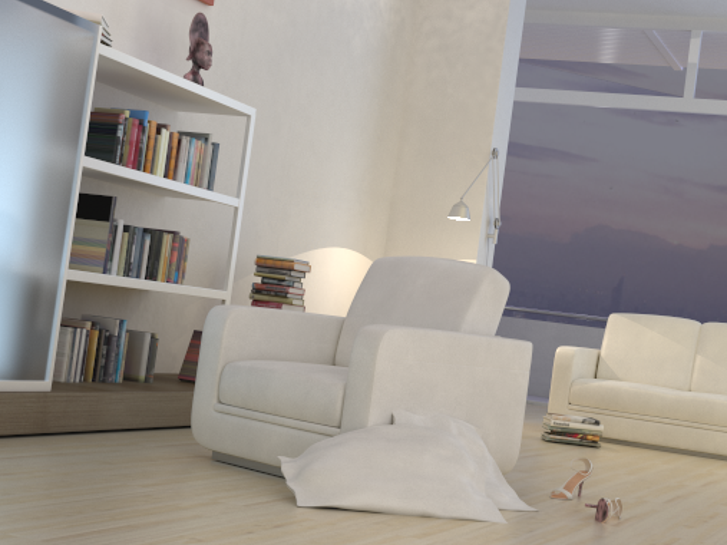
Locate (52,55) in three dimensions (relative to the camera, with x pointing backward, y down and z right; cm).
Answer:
(-474, -78, -111)

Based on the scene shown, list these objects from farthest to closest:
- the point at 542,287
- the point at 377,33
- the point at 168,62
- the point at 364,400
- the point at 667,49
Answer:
the point at 542,287 → the point at 667,49 → the point at 377,33 → the point at 168,62 → the point at 364,400

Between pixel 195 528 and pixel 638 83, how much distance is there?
14398mm

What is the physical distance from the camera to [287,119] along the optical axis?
7.74 m

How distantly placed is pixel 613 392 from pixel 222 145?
112 inches

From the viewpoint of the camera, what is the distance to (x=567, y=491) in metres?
4.79

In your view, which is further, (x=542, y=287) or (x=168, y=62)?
(x=542, y=287)

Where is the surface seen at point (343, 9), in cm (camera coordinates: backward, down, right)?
(-824, -169, -12)

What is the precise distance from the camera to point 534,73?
626 inches

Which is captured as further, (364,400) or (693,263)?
(693,263)

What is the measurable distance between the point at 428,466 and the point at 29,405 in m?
1.60

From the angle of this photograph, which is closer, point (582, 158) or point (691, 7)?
point (691, 7)

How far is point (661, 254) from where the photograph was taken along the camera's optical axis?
16.4 metres

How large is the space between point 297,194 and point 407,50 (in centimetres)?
184

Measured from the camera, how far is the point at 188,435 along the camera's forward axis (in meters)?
5.49

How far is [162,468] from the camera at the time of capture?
4.37 metres

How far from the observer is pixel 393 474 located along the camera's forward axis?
13.1 feet

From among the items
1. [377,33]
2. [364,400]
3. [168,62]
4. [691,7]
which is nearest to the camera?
[364,400]

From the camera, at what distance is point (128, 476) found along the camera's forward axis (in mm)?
4085

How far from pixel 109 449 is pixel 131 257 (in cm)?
130

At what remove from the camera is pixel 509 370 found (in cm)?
470

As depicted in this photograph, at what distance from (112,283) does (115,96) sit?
1.09m

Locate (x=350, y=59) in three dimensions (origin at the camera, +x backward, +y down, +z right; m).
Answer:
(-8.41, -1.40, -0.08)
